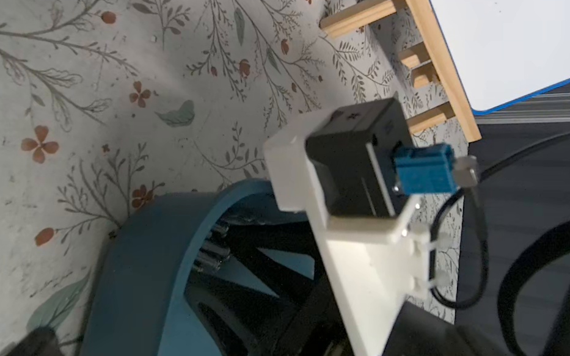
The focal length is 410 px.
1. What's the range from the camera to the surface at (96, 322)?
I'd say 0.17 metres.
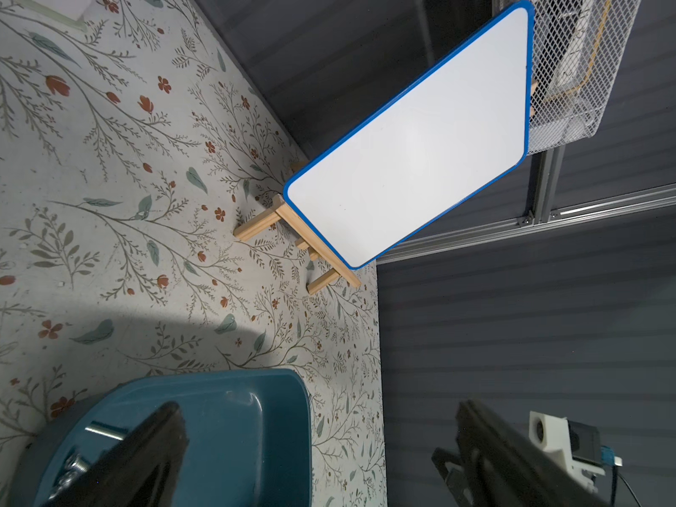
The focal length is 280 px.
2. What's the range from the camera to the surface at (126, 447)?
I'd say 0.07 metres.
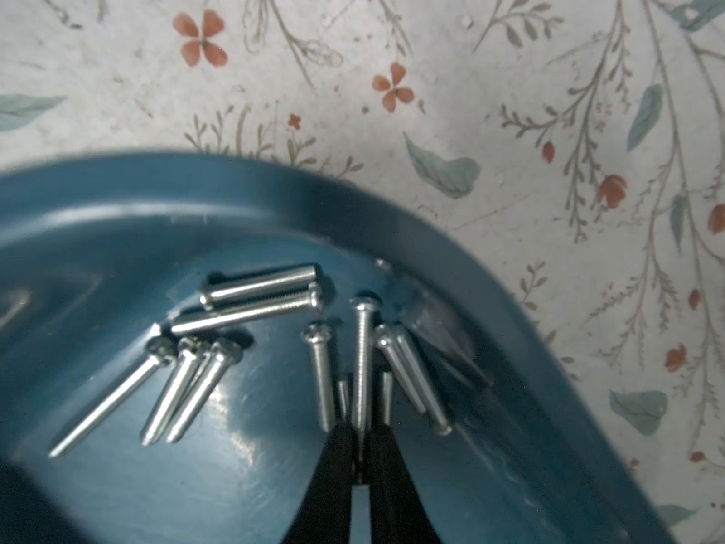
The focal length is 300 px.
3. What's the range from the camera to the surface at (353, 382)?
I'd say 0.10 metres.
